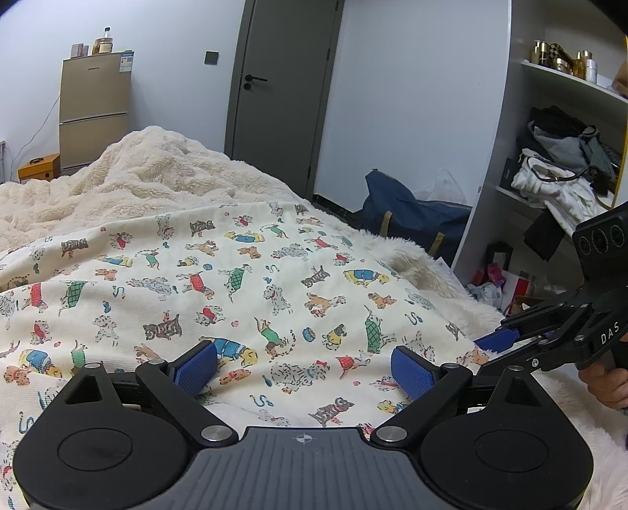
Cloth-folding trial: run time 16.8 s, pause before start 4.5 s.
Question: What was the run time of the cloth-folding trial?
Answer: The run time was 16.8 s.

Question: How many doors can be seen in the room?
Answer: One door

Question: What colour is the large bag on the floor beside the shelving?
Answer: Dark blue

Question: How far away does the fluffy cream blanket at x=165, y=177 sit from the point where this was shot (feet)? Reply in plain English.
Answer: Depth: 1.6 feet.

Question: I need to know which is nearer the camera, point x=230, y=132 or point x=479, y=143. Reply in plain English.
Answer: Pretty sure it's point x=479, y=143.

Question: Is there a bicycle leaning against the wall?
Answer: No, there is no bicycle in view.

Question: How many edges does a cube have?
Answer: A cube has twelve edges.

